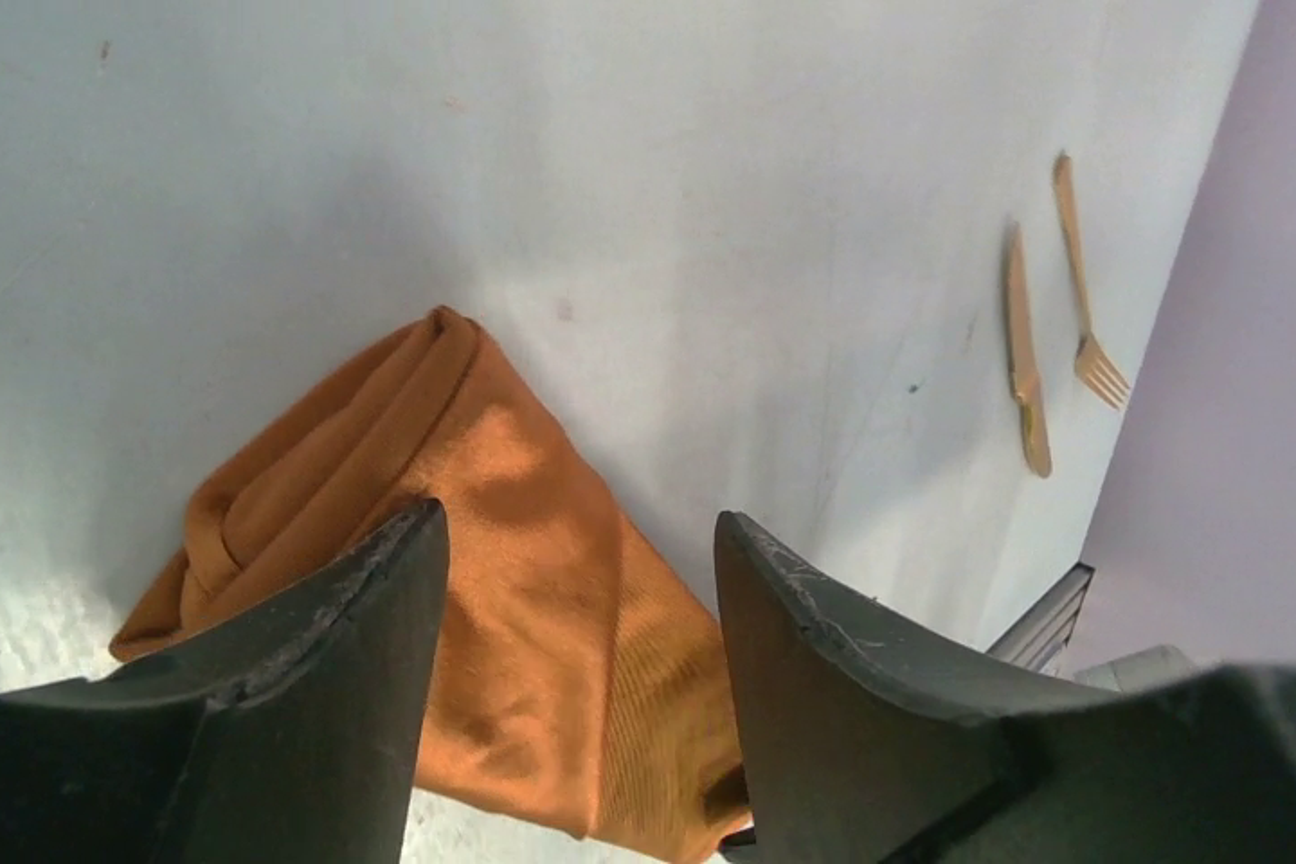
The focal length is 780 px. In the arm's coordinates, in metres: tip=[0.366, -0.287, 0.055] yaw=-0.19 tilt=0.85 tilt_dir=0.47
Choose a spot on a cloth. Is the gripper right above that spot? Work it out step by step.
Cloth: at (578, 724)
Where the gripper would land: (505, 487)
Error right in the image ≈ 0.020 m
Error up in the image ≈ -0.080 m
Image right, in the arm's axes = (cos(yaw), sin(yaw)) = (cos(-0.19), sin(-0.19)) = (0.982, -0.189)
Image up, in the arm's axes = (-sin(yaw), cos(yaw)) = (0.189, 0.982)
Move = error right × image right + error up × image up = 0.020 × (0.982, -0.189) + (-0.080) × (0.189, 0.982) = (0.005, -0.082) m
Goal = tip + move = (0.366, -0.287) + (0.005, -0.082) = (0.371, -0.369) m
Length of the move = √(0.005² + (-0.082)²) = 0.082 m
Lined up (within 0.02 m)? 0.082 ≥ 0.02, so no
